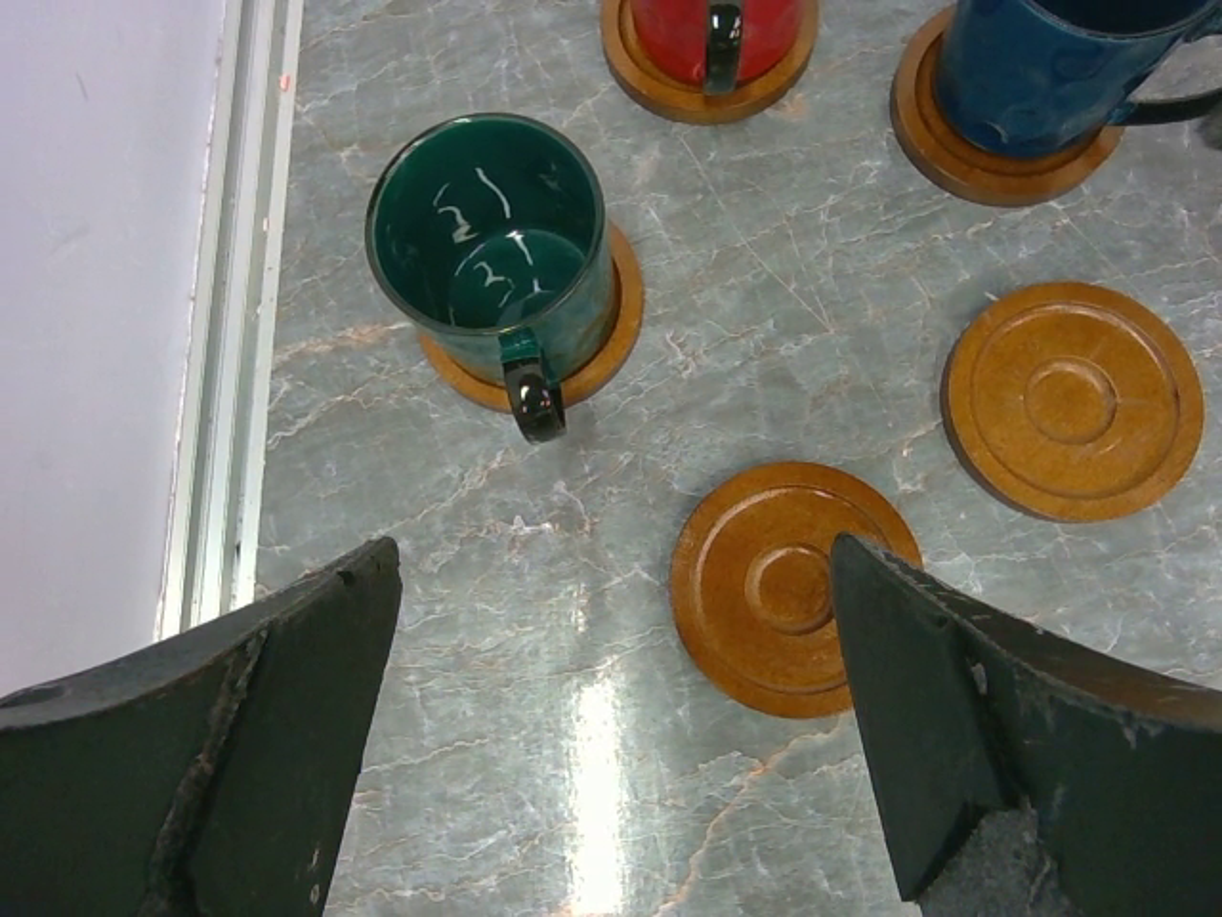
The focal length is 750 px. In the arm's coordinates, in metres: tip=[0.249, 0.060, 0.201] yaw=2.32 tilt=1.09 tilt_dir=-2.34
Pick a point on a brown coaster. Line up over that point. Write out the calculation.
Brown coaster: pixel (749, 568)
Going straight down, the gripper lands at: (655, 597)
Offset right in the image ≈ 0.041 m
Offset up in the image ≈ 0.012 m
Image right, in the arm's axes = (cos(yaw), sin(yaw)) = (cos(2.32), sin(2.32)) = (-0.681, 0.732)
Image up, in the arm's axes = (-sin(yaw), cos(yaw)) = (-0.732, -0.681)
Move = offset right · image right + offset up · image up = 0.041 · (-0.681, 0.732) + 0.012 · (-0.732, -0.681) = (-0.037, 0.022) m
Target = tip + move = (0.249, 0.060) + (-0.037, 0.022) = (0.212, 0.082) m
Distance to move = √((-0.037)² + 0.022²) = 0.043 m
Lined up before the move (within 0.02 m)? 0.043 ≥ 0.02, so no
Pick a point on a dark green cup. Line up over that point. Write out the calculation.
Dark green cup: pixel (485, 220)
Going straight down, the gripper lands at: (655, 597)
Offset right in the image ≈ -0.072 m
Offset up in the image ≈ 0.164 m
Image right, in the arm's axes = (cos(yaw), sin(yaw)) = (cos(2.32), sin(2.32)) = (-0.681, 0.732)
Image up, in the arm's axes = (-sin(yaw), cos(yaw)) = (-0.732, -0.681)
Move = offset right · image right + offset up · image up = -0.072 · (-0.681, 0.732) + 0.164 · (-0.732, -0.681) = (-0.071, -0.164) m
Target = tip + move = (0.249, 0.060) + (-0.071, -0.164) = (0.178, -0.104) m
Distance to move = √((-0.071)² + (-0.164)²) = 0.179 m
Lined up before the move (within 0.02 m)? 0.179 ≥ 0.02, so no
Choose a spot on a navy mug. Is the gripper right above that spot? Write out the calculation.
Navy mug: pixel (1033, 75)
Going straight down, the gripper lands at: (655, 597)
Offset right in the image ≈ 0.158 m
Offset up in the image ≈ 0.204 m
Image right, in the arm's axes = (cos(yaw), sin(yaw)) = (cos(2.32), sin(2.32)) = (-0.681, 0.732)
Image up, in the arm's axes = (-sin(yaw), cos(yaw)) = (-0.732, -0.681)
Move = offset right · image right + offset up · image up = 0.158 · (-0.681, 0.732) + 0.204 · (-0.732, -0.681) = (-0.257, -0.023) m
Target = tip + move = (0.249, 0.060) + (-0.257, -0.023) = (-0.008, 0.037) m
Distance to move = √((-0.257)² + (-0.023)²) = 0.258 m
Lined up (within 0.02 m)? 0.258 ≥ 0.02, so no
